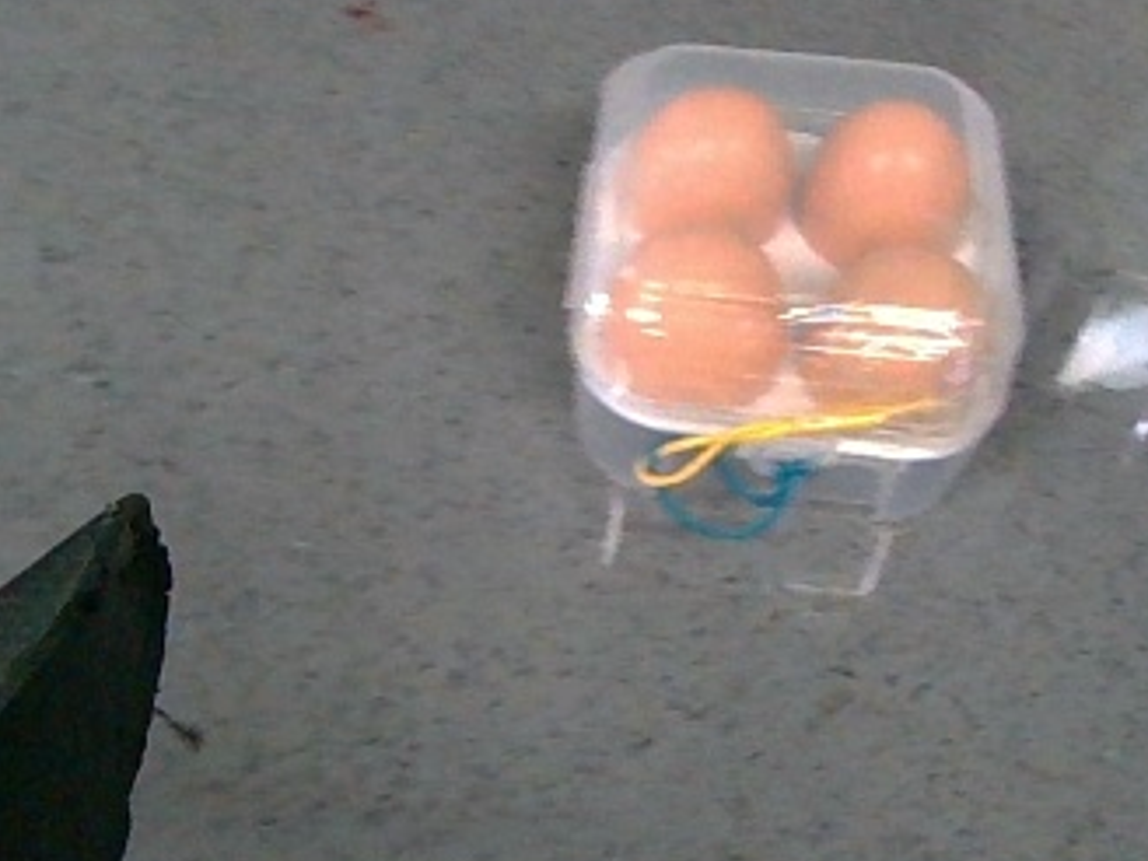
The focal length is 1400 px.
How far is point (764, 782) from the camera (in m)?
0.29
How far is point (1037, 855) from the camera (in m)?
0.28
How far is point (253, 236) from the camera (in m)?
0.37
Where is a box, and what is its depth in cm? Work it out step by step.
Pixel: (796, 306)
Opposite edges: (568, 290), (1016, 290)
Apparent span = 1016 - 568 = 448 px
Actual span ≈ 9.9 cm
Distance = focal length · actual span / apparent span = 1400 · 9.9 / 448 = 30.9 cm
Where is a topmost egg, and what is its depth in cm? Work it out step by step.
Pixel: (708, 162)
Opposite edges: (628, 160), (793, 165)
Apparent span = √((793 - 628)² + (165 - 160)²) = 165 px
Actual span ≈ 3.8 cm
Distance = focal length · actual span / apparent span = 1400 · 3.8 / 165 = 32.2 cm
